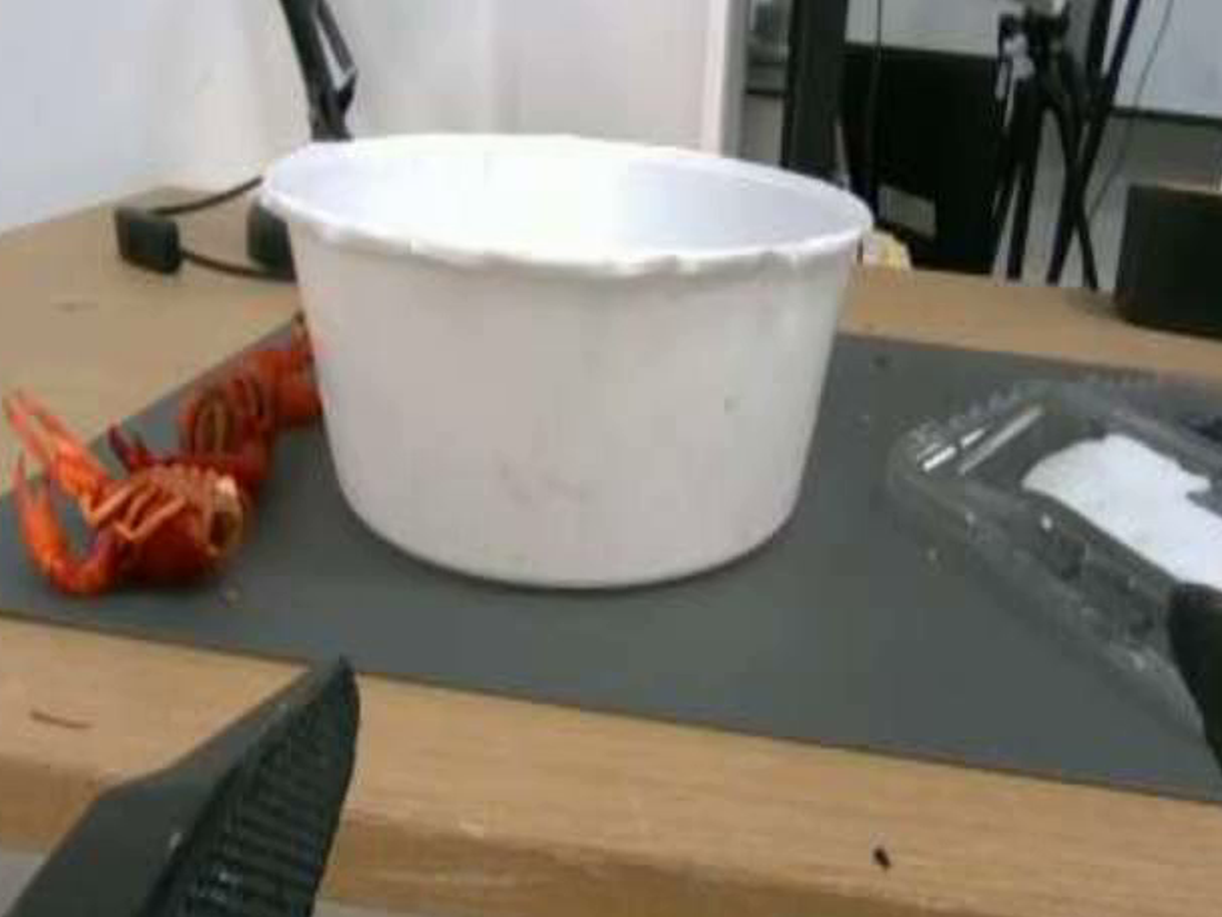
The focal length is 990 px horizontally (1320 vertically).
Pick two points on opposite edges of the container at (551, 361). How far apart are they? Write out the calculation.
Actual size ≈ 17.3 cm
Edges: (314, 335), (820, 391)
Size in pixels = √((820 - 314)² + (391 - 335)²) = 509 px
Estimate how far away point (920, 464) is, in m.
0.39
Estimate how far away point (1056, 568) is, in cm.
33.7
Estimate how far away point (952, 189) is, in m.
2.58
